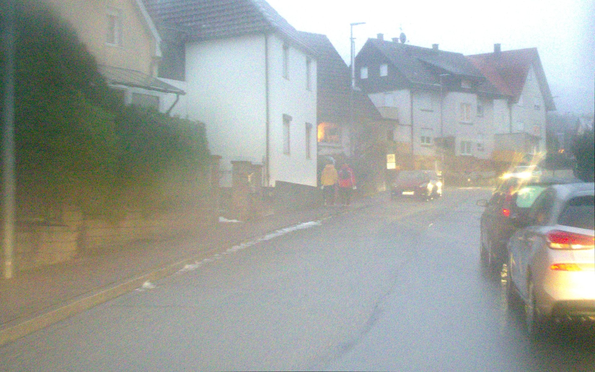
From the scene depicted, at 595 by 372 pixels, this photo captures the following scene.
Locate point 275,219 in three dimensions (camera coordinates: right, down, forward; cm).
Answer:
(-59, 105, 3051)

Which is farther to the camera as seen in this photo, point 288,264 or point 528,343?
point 288,264

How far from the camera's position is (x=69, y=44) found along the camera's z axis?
1856 cm

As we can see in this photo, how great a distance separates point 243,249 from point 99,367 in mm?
11617

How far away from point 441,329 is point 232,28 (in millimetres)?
26446

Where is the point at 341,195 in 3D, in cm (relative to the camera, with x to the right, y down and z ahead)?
(173, 49, 3981)

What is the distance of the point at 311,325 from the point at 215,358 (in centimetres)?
208

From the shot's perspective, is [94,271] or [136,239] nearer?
[94,271]

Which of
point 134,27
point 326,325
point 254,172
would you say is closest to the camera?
point 326,325

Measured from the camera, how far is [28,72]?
14.9 meters

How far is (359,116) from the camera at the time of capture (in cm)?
5595

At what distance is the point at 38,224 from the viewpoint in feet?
50.3

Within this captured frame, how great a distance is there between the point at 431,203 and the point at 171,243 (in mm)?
31274

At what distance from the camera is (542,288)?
9.38m

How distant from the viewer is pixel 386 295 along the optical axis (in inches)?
533

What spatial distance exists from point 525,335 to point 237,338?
272cm

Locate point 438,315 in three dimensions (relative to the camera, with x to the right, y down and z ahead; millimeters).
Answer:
(1555, 1441, 11591)

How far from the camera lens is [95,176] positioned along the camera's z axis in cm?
1512

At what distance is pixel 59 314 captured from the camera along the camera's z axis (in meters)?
10.5

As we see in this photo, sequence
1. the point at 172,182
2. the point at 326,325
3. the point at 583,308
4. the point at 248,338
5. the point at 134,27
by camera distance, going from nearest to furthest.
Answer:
the point at 583,308
the point at 248,338
the point at 326,325
the point at 172,182
the point at 134,27

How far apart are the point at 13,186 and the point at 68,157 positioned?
188 centimetres

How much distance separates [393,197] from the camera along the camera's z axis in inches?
1955
